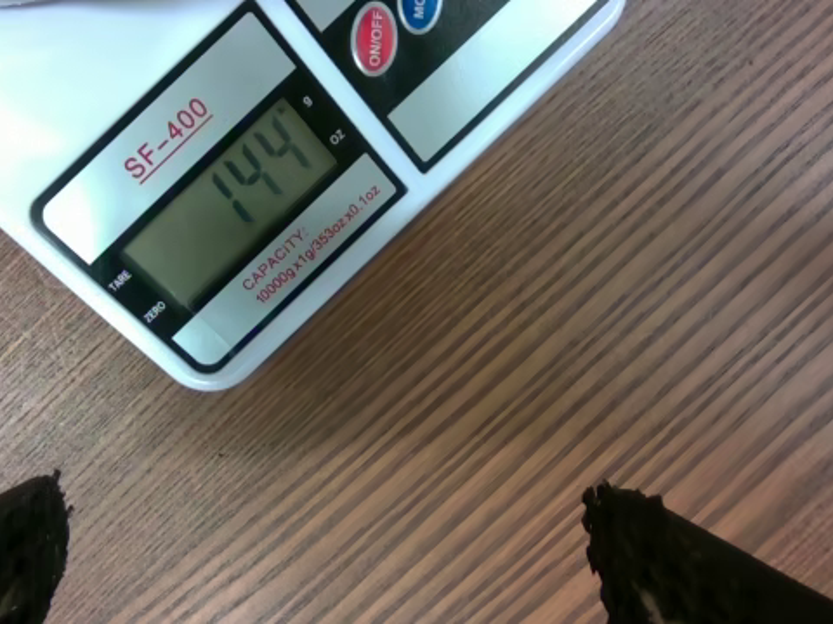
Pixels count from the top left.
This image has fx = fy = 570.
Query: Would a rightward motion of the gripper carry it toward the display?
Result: No
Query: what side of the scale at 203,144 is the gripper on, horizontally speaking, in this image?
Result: Right
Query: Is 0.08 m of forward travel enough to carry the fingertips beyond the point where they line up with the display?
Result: Yes
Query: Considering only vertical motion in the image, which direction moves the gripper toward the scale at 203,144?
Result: Up
